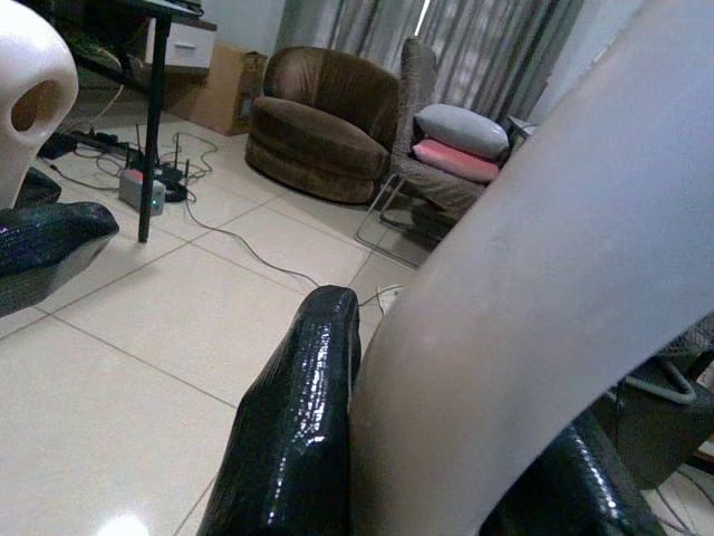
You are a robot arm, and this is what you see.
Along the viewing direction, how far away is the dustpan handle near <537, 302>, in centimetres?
5.7cm
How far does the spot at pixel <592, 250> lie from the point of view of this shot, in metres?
0.055m
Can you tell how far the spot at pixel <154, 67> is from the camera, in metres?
1.100m
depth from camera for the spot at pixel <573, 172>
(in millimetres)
57mm
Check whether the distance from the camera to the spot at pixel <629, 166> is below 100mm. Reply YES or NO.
YES
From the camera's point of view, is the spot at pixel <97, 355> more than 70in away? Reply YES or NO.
NO
